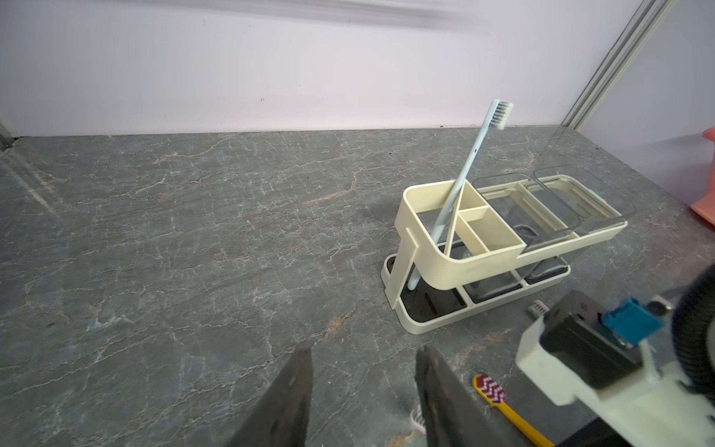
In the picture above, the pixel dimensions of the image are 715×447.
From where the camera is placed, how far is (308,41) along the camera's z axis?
42.5 cm

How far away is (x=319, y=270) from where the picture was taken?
0.937 feet

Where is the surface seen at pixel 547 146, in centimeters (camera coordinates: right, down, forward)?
(42.0, -15.6, 56.3)

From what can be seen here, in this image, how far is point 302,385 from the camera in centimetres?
8.7

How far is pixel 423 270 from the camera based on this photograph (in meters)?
0.20

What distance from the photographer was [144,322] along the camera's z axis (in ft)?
0.75

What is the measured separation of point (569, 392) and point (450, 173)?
1.197ft

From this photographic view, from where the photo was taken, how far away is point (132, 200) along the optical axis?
0.32 meters

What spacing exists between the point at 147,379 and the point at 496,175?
53.3cm

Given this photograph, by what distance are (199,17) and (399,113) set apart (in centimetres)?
37.9

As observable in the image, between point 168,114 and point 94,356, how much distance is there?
38.0cm

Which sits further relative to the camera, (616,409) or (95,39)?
(95,39)

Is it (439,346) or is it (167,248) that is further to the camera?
(167,248)

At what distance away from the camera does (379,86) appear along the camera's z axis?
0.50 metres

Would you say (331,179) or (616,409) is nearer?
(616,409)

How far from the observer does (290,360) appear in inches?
3.45

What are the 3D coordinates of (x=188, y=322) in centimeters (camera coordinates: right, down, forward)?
(-16.0, 8.9, 23.4)

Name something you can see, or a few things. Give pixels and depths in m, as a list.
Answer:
- grey marble-pattern table [193,232]: 0.300 m
- toothbrush holder [483,265]: 0.186 m
